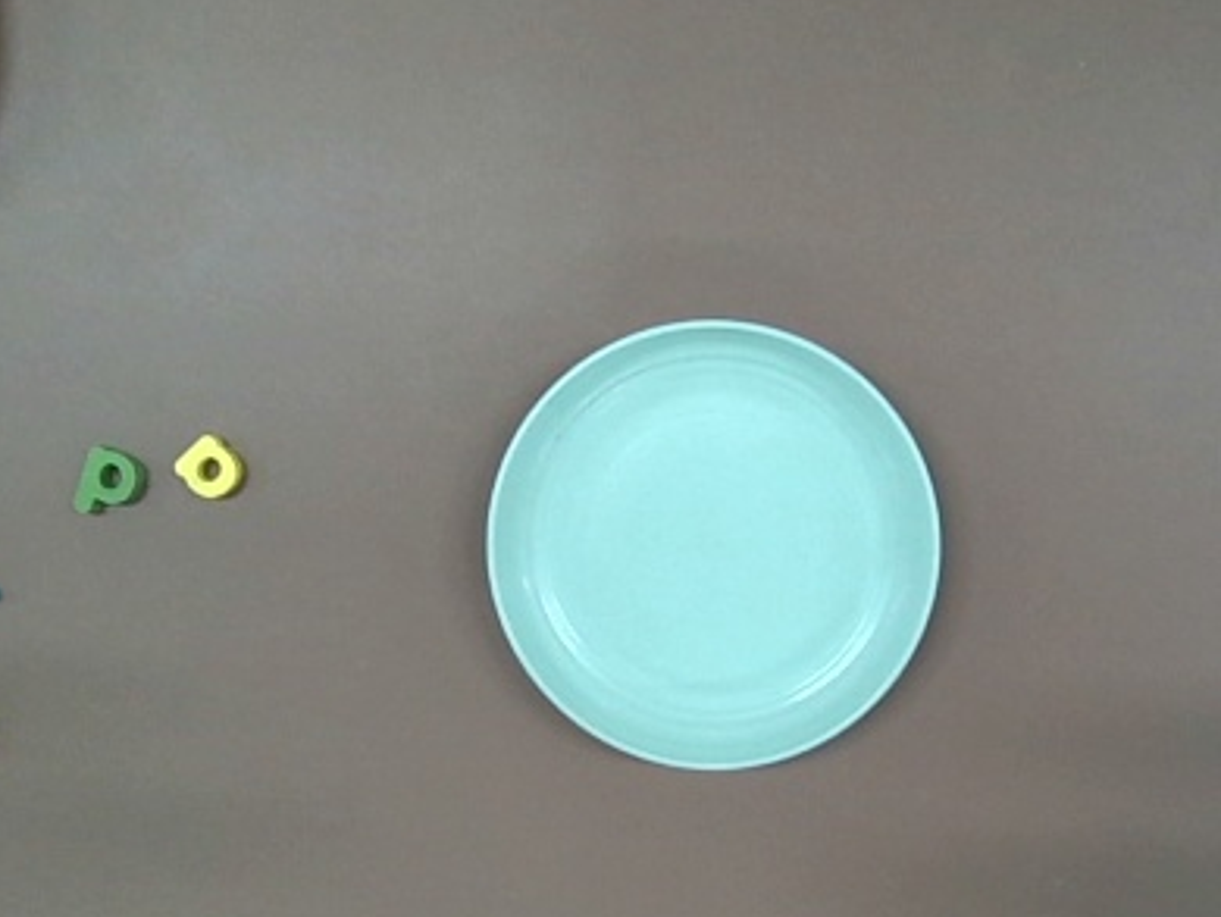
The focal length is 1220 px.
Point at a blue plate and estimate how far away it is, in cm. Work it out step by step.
Position in the image: (715, 527)
Edge pixels: (489, 544), (937, 544)
Apparent size = 937 − 489 = 448 px
Actual size ≈ 19.6 cm
Depth = focal length × actual size / apparent size = 1220 × 19.6 / 448 = 53.4 cm
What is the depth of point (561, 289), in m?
0.54
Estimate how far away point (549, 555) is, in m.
0.55
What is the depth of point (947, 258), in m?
0.54
